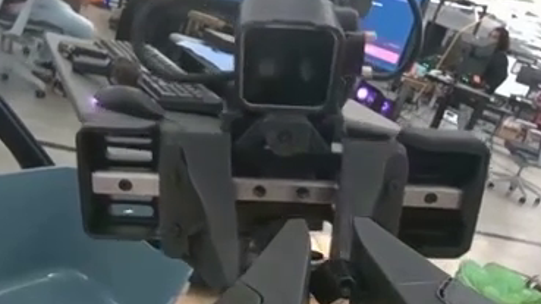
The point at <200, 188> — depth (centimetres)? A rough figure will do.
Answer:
The point at <200, 188> sits about 19 cm away.
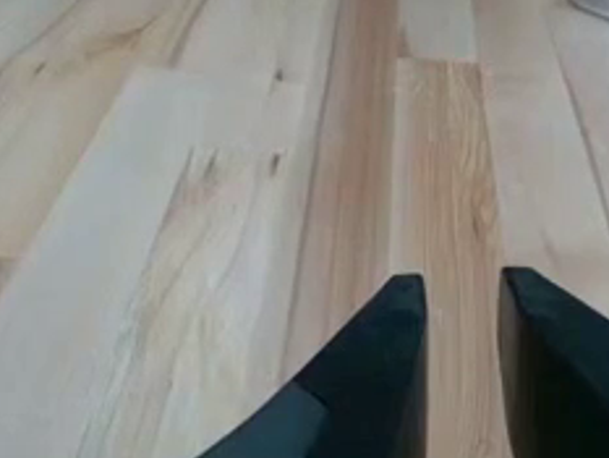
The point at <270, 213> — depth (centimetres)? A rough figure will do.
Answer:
The point at <270, 213> sits about 34 cm away.
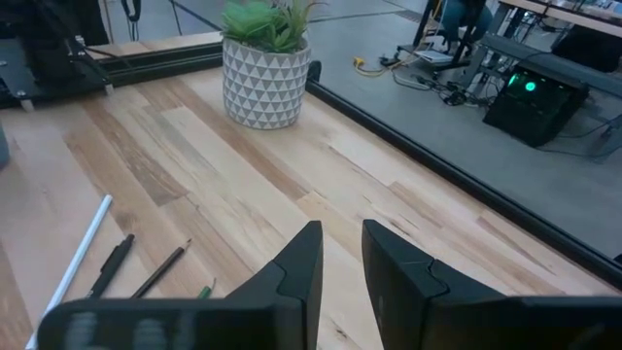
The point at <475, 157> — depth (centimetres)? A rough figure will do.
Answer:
The point at <475, 157> sits about 221 cm away.
